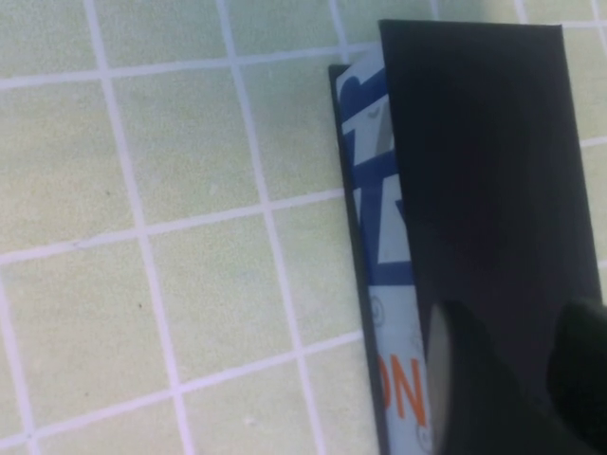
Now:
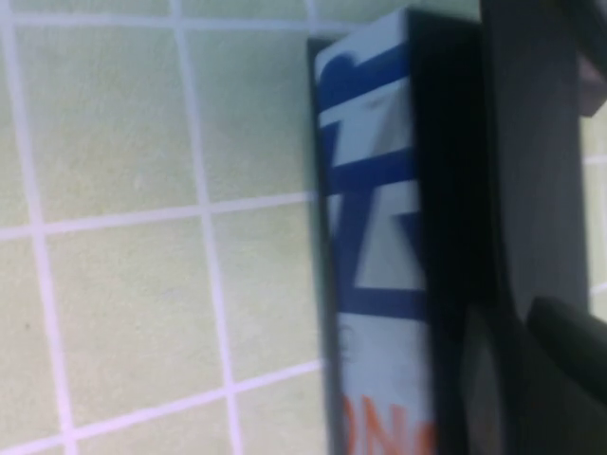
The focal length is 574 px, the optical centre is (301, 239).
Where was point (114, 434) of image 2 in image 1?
[210, 389]
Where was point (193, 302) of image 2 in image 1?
[263, 282]
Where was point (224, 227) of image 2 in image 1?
[282, 220]
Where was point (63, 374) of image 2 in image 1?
[168, 342]
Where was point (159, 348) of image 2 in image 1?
[240, 320]
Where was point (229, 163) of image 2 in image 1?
[283, 168]
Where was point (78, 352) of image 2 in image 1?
[178, 324]
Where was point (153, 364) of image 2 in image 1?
[236, 333]
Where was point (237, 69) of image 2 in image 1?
[283, 92]
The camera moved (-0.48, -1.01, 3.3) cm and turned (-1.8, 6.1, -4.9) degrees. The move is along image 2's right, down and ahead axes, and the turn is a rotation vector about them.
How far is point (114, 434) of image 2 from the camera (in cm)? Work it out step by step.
Same point in image 1: (210, 389)
Lens distortion: small
With the camera's turn undone = (210, 389) rotated by (1.8, -6.1, 4.9) degrees = (135, 362)
Disparity in y = 362 - 434 = -72 px
Pixels from centre = 362 - 239 = 123 px
Depth = (focal length * move down - pixels from centre * move ahead) / disparity = (574 * (-1.01) - 123 * 3.3) / (-72) = (-579.74 - 405.9) / (-72) = -985.64 / (-72) = 13.7 cm
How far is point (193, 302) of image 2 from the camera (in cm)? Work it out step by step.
Same point in image 1: (263, 282)
Lens distortion: small
With the camera's turn undone = (263, 282) rotated by (1.8, -6.1, 4.9) degrees = (198, 258)
Disparity in y = 258 - 302 = -44 px
Pixels from centre = 258 - 239 = 19 px
Depth = (focal length * move down - pixels from centre * move ahead) / disparity = (574 * (-1.01) - 19 * 3.3) / (-44) = (-579.74 - 62.7) / (-44) = -642.44 / (-44) = 14.6 cm
